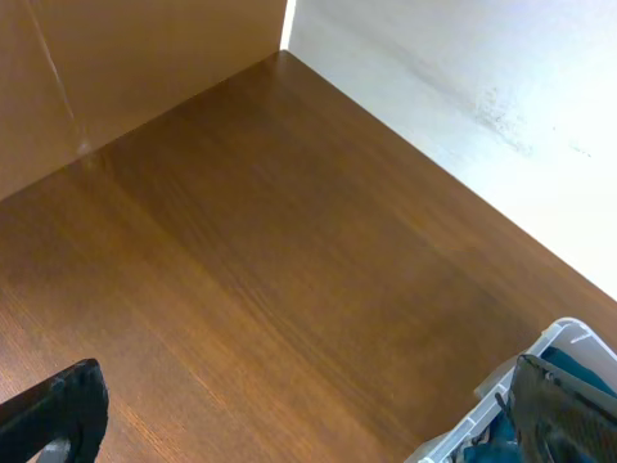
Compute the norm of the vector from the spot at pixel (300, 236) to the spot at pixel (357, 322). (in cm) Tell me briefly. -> Best guess: 14.8 centimetres.
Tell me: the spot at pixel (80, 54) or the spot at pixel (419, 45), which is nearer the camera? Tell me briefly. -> The spot at pixel (80, 54), I think.
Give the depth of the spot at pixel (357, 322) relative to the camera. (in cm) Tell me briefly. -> Its depth is about 55.8 centimetres.
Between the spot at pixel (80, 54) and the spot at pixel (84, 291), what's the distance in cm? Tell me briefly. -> It comes to 28.9 centimetres.
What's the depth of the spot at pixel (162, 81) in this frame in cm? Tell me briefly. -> That's 63.6 centimetres.
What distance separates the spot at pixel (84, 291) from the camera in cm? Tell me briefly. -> I'd estimate 51.6 centimetres.
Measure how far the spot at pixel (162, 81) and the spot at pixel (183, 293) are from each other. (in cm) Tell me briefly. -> Best guess: 32.9 centimetres.
